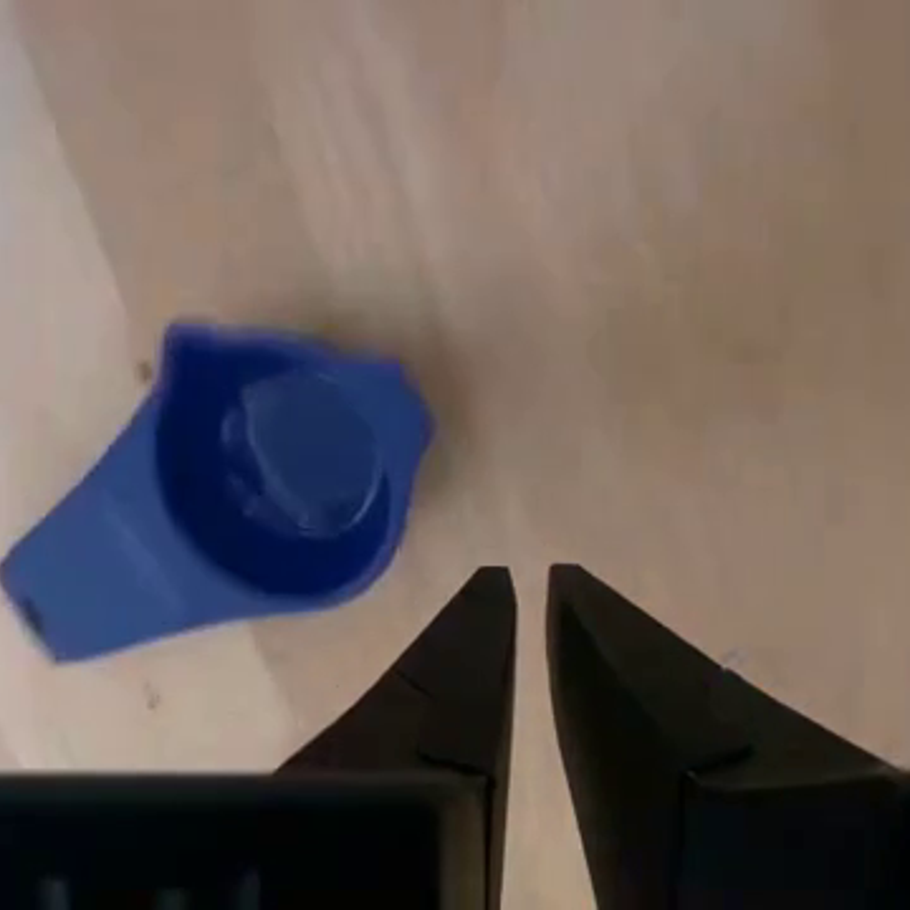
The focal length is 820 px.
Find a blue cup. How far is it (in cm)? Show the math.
Pixel: (233, 516)
Endpoints: (120, 436), (346, 597)
Span in pixels = sqrt((346 - 120)^2 + (597 - 436)^2) = 277 px
Actual span ≈ 5.4 cm
Depth = focal length * actual span / span in pixels = 820 * 5.4 / 277 = 16.0 cm
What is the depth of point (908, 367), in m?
0.132
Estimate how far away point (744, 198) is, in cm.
13.1
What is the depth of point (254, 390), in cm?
15.7
